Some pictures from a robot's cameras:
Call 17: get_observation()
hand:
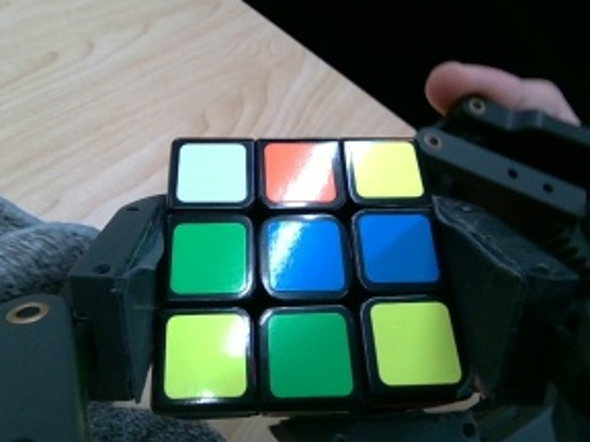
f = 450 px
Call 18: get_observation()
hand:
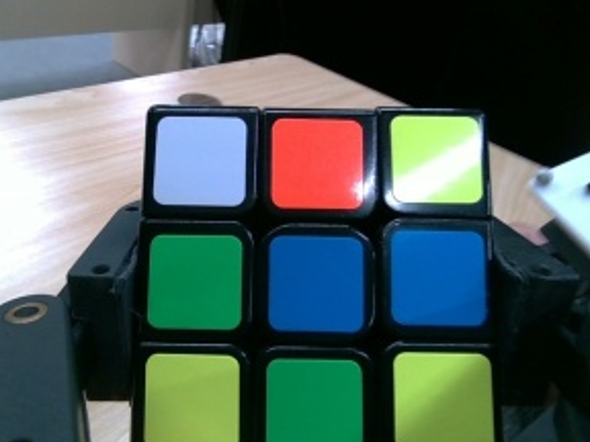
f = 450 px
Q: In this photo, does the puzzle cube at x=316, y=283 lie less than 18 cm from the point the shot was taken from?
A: yep
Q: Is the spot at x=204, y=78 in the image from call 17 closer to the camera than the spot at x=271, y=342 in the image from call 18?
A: nope
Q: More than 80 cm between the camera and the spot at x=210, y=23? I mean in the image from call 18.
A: yep
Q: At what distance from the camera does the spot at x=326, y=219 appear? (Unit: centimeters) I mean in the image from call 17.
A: approximately 9.6 cm
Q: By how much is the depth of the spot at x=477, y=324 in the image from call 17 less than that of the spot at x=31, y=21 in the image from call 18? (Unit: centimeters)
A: 126.7 cm
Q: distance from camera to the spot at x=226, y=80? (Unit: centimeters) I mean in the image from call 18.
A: approximately 54.9 cm
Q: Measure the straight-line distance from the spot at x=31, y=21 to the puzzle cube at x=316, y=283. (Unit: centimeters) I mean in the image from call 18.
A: approximately 166.4 cm
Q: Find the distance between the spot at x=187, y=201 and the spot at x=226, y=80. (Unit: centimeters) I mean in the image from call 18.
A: approximately 50.6 cm
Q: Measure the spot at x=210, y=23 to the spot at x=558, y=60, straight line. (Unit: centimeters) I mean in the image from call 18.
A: approximately 136.5 cm
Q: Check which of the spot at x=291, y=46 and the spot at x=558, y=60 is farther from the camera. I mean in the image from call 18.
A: the spot at x=291, y=46
